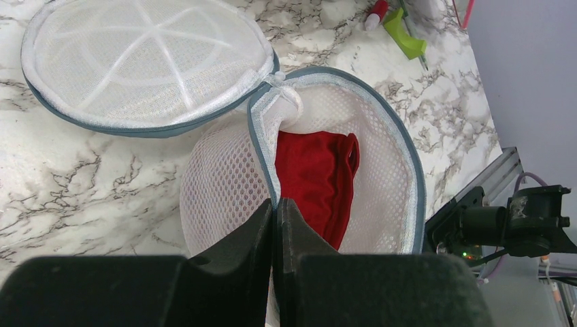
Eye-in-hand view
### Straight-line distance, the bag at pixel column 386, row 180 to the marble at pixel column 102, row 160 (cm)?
It comes to 21.4 cm.

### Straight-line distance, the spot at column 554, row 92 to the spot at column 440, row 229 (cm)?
It comes to 39.8 cm.

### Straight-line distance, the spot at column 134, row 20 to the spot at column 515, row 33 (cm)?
It comes to 69.8 cm.

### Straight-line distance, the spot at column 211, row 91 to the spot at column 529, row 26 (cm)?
It comes to 67.9 cm.

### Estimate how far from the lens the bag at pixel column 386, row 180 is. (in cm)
Around 22.4 cm.

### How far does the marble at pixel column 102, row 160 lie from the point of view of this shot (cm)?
I'd estimate 21.7 cm.

